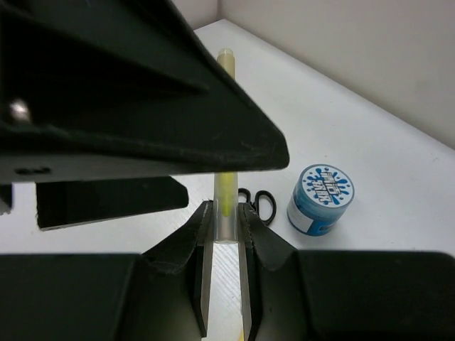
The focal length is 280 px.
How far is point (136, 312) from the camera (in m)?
0.04
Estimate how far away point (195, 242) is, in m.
0.09
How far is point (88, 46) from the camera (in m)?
0.06
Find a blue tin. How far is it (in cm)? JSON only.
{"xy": [323, 195], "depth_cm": 31.5}
